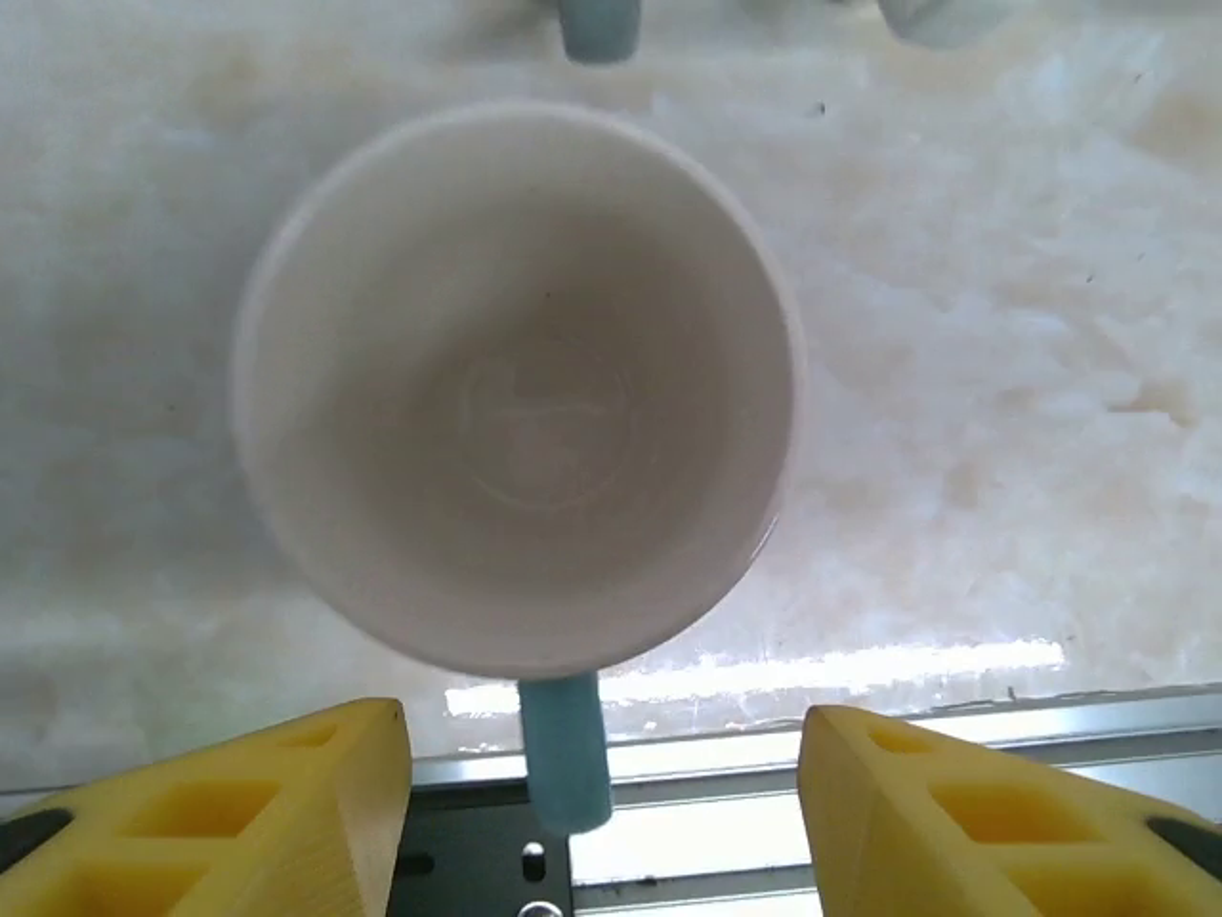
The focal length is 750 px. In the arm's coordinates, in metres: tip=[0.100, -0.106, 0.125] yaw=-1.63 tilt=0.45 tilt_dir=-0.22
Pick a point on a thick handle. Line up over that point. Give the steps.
Thick handle: pixel (562, 707)
Spot straight below the gripper: (593, 687)
Offset right in the image ~ -0.005 m
Offset up in the image ~ -0.003 m
Image right, in the arm's axes = (cos(yaw), sin(yaw)) = (cos(-1.63), sin(-1.63)) = (-0.059, -0.998)
Image up, in the arm's axes = (-sin(yaw), cos(yaw)) = (0.998, -0.059)
Move = offset right * image right + offset up * image up = -0.005 * (-0.059, -0.998) + (-0.003) * (0.998, -0.059) = (-0.003, 0.005) m
Target = tip + move = (0.100, -0.106) + (-0.003, 0.005) = (0.097, -0.101) m
Distance to move = sqrt((-0.003)**2 + 0.005**2) = 0.006 m
Already lined up (within 0.02 m)? 0.006 < 0.02, so yes
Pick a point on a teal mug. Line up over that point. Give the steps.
Teal mug: pixel (520, 344)
Spot straight below the gripper: (593, 687)
Offset right in the image ~ -0.014 m
Offset up in the image ~ 0.064 m
Image right, in the arm's axes = (cos(yaw), sin(yaw)) = (cos(-1.63), sin(-1.63)) = (-0.059, -0.998)
Image up, in the arm's axes = (-sin(yaw), cos(yaw)) = (0.998, -0.059)
Move = offset right * image right + offset up * image up = -0.014 * (-0.059, -0.998) + 0.064 * (0.998, -0.059) = (0.065, 0.010) m
Target = tip + move = (0.100, -0.106) + (0.065, 0.010) = (0.165, -0.096) m
Distance to move = sqrt(0.065**2 + 0.010**2) = 0.066 m
Already lined up (within 0.02 m)? 0.066 >= 0.02, so no
